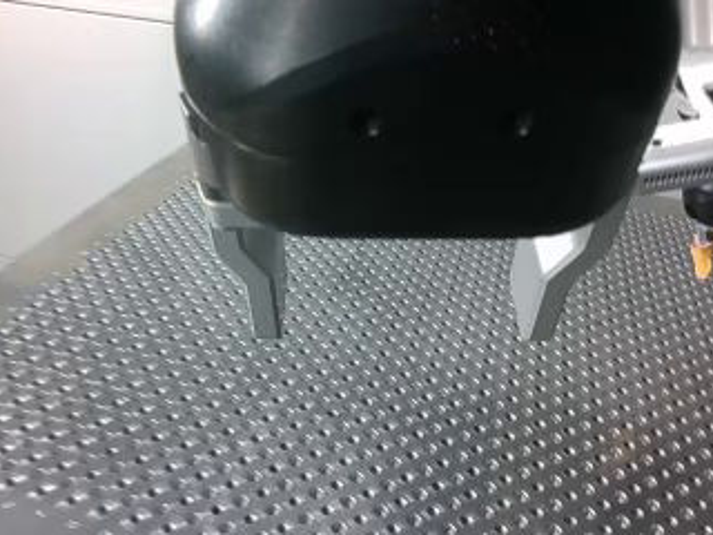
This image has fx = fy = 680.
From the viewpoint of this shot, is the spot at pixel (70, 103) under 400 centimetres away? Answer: Yes
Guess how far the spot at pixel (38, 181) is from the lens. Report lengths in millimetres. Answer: Around 1691 millimetres.
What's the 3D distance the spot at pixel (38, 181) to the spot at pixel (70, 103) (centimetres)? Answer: I get 24.5 centimetres.
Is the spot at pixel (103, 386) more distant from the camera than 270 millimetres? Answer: Yes
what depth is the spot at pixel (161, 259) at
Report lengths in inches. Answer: Maybe 24.5 inches.
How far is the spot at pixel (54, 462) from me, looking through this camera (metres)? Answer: Close to 0.406 metres.
